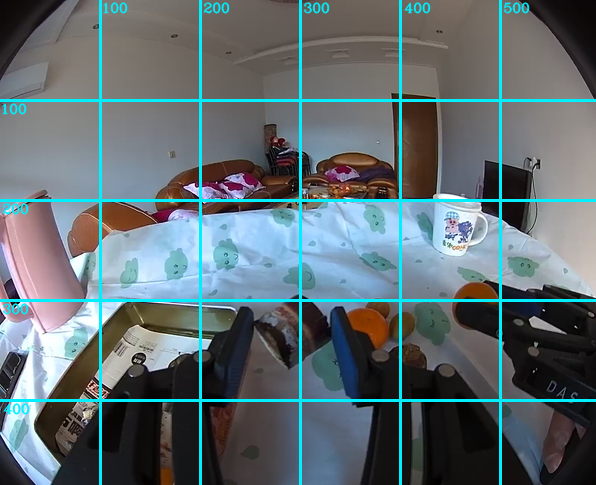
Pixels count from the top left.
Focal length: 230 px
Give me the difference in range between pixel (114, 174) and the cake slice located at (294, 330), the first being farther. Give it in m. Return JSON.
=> {"answer_m": 1.64}
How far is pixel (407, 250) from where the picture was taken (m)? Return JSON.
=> {"answer_m": 0.37}
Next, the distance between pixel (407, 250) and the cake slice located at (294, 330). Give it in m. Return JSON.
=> {"answer_m": 0.34}
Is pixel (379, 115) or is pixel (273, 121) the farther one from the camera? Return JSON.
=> {"answer": "pixel (273, 121)"}
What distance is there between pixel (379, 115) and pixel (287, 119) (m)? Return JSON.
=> {"answer_m": 1.84}
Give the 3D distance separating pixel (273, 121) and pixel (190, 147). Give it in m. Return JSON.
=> {"answer_m": 2.24}
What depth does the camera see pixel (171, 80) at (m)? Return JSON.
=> {"answer_m": 2.03}
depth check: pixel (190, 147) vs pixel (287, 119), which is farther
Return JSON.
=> {"answer": "pixel (287, 119)"}
